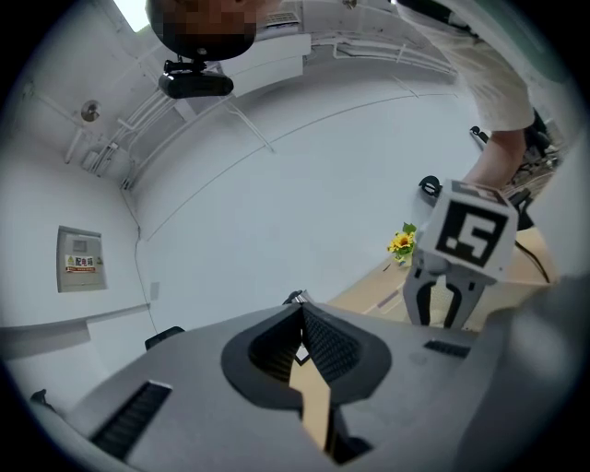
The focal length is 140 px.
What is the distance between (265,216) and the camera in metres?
1.041

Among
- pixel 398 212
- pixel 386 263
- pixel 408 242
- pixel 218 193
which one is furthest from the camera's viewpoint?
pixel 218 193

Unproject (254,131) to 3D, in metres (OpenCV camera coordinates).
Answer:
(-0.388, -0.991, 1.117)

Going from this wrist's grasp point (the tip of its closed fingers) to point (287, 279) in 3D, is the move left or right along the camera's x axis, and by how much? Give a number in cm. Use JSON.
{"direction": "left", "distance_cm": 6.9}

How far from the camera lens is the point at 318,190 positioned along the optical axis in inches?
41.04

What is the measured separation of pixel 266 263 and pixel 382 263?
853 mm

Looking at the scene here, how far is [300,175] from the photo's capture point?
1066 mm

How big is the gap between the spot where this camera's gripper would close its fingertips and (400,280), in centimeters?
68.7

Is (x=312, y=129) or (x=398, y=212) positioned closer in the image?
(x=398, y=212)

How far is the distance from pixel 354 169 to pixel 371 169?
0.535ft

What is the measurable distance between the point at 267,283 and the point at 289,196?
674 mm

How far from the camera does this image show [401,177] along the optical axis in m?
1.014

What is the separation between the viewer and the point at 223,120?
1.201 metres

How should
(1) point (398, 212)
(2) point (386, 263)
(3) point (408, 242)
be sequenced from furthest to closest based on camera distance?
(1) point (398, 212) → (2) point (386, 263) → (3) point (408, 242)

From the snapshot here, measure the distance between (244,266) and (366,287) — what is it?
2.773ft

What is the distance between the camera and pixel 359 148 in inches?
42.13

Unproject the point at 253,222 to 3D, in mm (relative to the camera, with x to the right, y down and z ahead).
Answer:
(-328, -97, 1041)

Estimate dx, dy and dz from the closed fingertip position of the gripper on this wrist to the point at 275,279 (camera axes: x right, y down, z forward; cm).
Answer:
(-15.7, 27.2, 86.9)

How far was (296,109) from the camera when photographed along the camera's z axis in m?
1.164

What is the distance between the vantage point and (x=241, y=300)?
3.195 feet

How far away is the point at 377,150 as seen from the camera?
41.68 inches

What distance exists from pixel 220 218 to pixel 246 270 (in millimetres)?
482

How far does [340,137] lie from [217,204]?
1.253 m

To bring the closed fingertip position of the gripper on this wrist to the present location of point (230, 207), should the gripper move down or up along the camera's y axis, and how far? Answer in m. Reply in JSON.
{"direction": "up", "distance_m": 0.278}

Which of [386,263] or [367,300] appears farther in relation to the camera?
[386,263]

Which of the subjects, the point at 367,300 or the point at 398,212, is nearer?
the point at 367,300

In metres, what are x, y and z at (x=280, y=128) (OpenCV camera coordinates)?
(-0.143, -1.023, 1.138)
